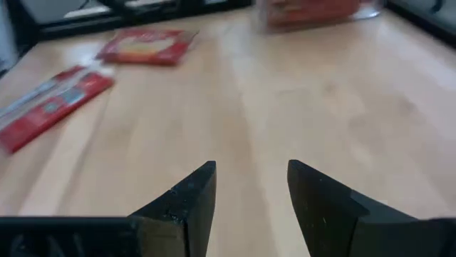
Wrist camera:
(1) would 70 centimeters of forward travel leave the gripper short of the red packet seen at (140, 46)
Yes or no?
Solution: No.
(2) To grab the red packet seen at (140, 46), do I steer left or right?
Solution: Left.
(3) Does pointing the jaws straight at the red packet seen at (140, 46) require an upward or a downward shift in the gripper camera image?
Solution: Up.
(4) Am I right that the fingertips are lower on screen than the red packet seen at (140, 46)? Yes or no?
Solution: Yes.
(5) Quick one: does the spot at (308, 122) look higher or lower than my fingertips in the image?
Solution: Higher.
